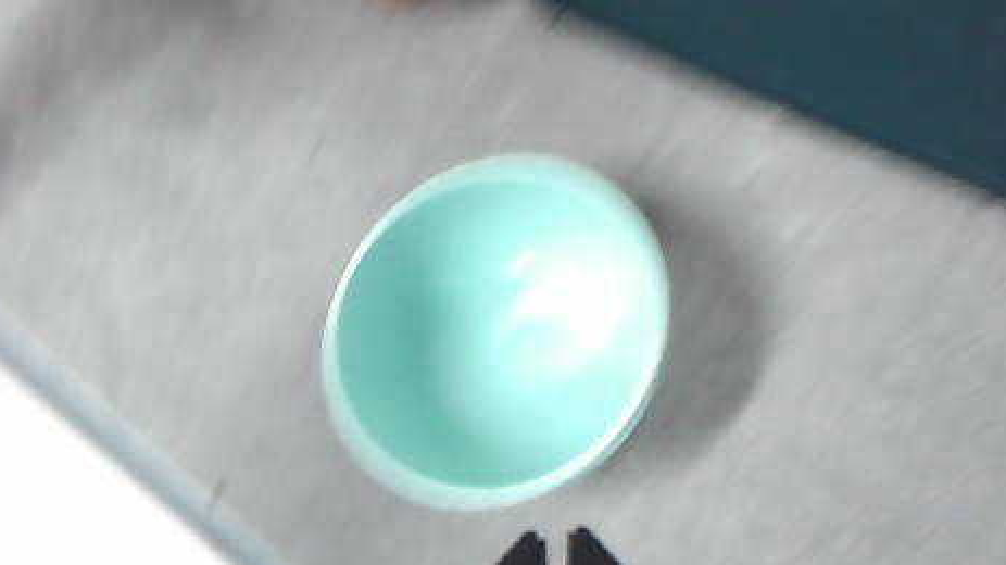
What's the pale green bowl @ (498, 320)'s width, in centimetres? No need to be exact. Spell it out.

Twelve centimetres.

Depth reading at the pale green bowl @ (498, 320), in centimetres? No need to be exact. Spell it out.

Thirty-eight centimetres.

